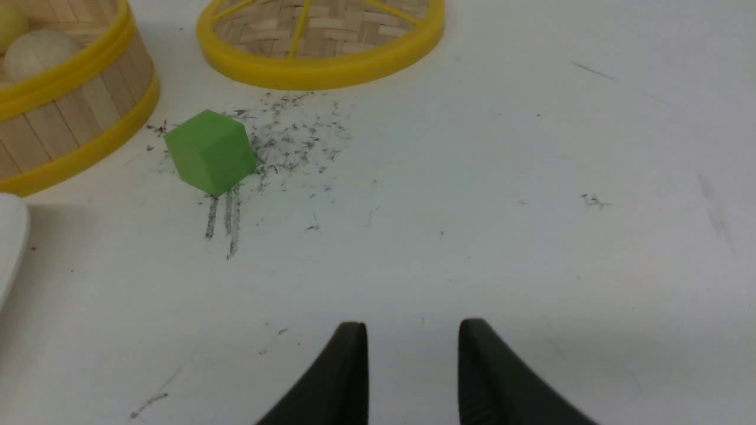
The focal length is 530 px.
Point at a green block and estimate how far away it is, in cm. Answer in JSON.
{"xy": [209, 150], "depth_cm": 30.6}
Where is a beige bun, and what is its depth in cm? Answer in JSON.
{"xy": [38, 54], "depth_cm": 35.5}
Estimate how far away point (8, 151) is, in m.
0.318
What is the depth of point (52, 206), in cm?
32.8
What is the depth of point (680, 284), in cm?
25.7
